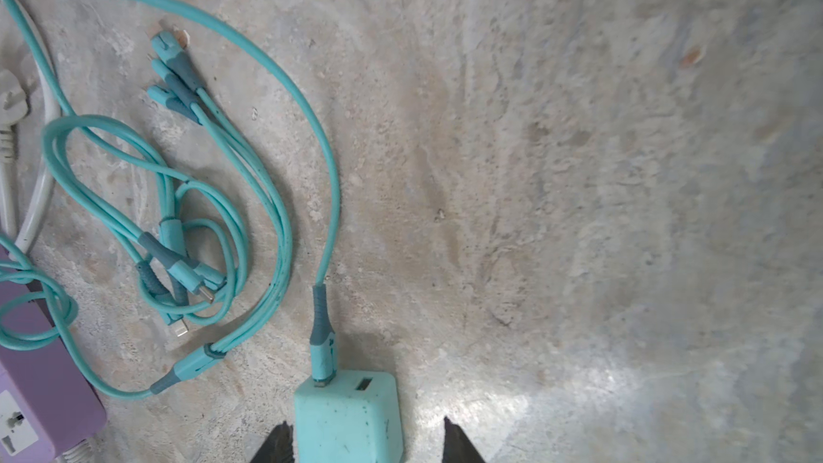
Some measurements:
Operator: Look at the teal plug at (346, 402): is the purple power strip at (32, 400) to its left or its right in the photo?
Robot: left
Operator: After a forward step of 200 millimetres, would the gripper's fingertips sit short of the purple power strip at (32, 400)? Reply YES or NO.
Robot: NO
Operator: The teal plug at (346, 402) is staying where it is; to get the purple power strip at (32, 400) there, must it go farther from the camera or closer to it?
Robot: closer
